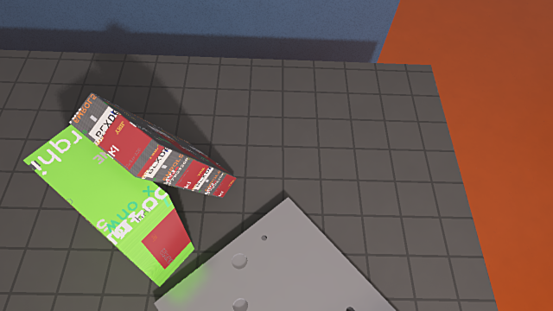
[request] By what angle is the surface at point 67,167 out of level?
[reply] About 0 deg
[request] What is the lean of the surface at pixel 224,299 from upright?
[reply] About 90 deg
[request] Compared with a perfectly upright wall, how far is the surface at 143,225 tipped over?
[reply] About 0 deg
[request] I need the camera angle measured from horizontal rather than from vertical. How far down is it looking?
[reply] About 59 deg
